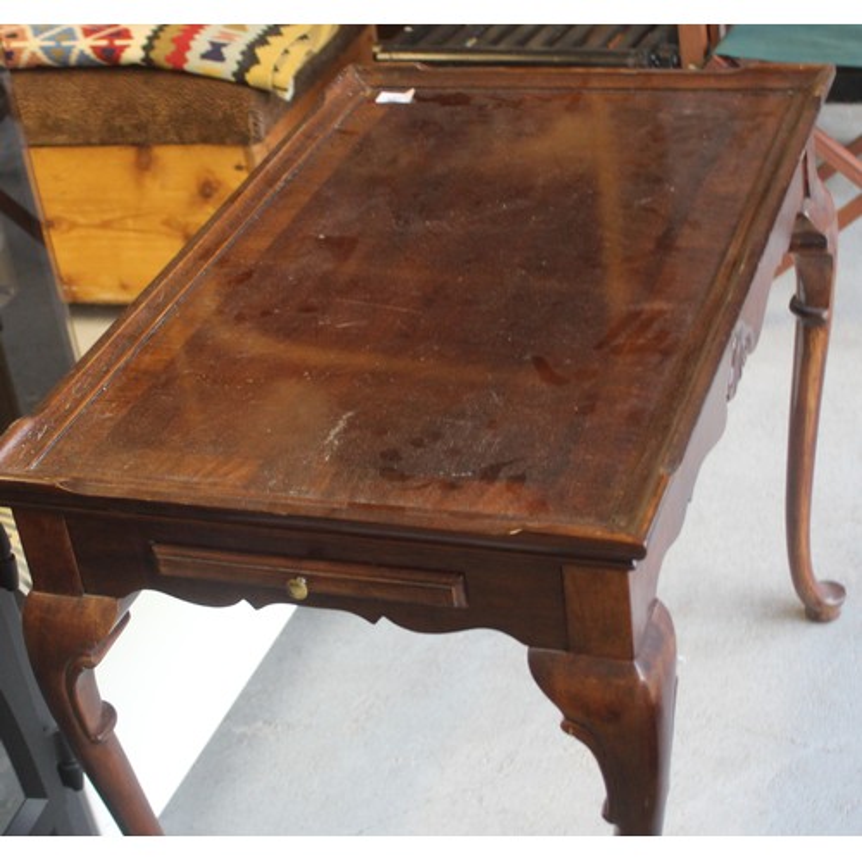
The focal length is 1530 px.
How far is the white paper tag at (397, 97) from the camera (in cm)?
156.5
